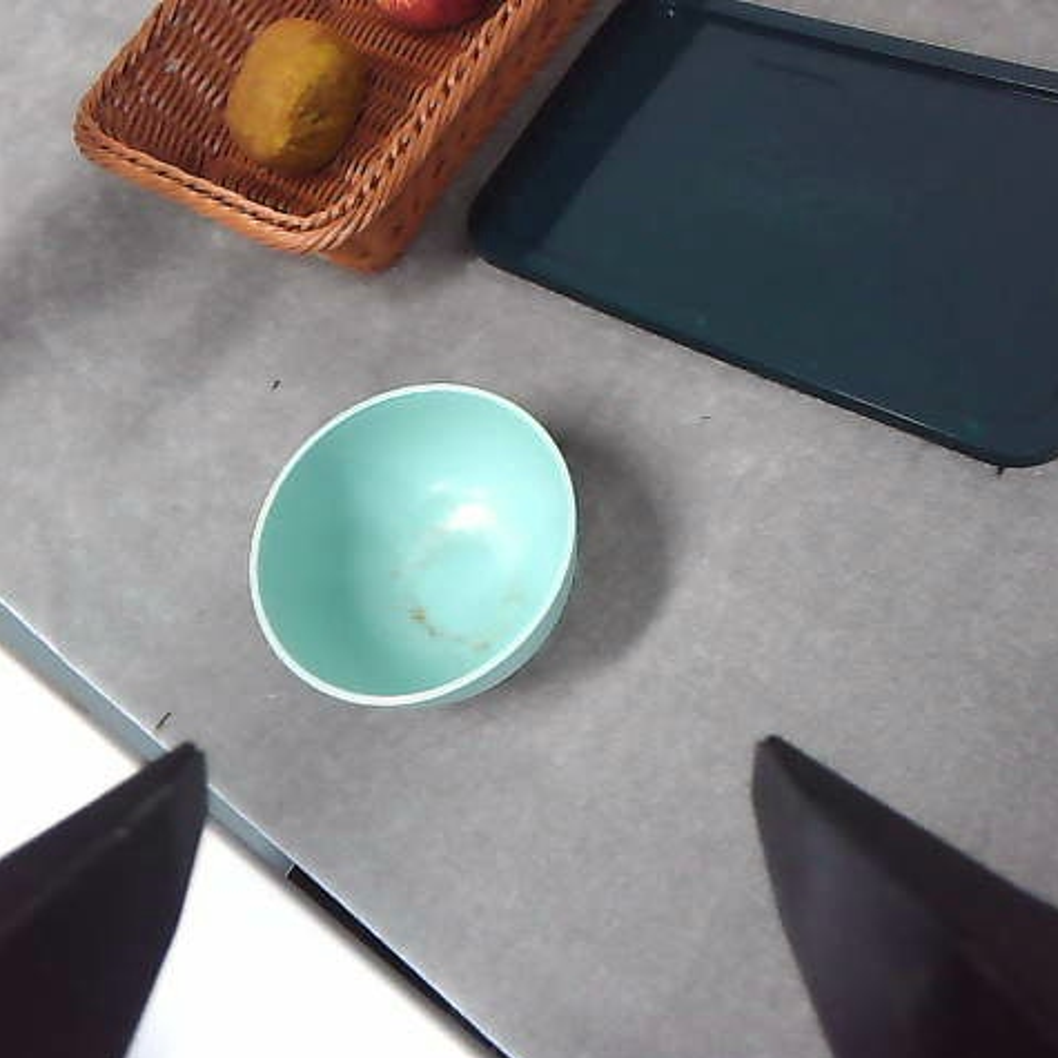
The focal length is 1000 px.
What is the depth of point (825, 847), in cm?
10.0
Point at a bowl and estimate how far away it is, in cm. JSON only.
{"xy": [413, 535], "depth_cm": 41.0}
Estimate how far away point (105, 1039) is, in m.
0.098
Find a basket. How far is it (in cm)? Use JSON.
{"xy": [152, 128], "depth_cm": 50.6}
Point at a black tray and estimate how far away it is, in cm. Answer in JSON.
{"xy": [914, 232], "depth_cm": 38.9}
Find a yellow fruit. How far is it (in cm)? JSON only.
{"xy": [299, 87], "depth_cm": 45.4}
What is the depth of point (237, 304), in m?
0.490
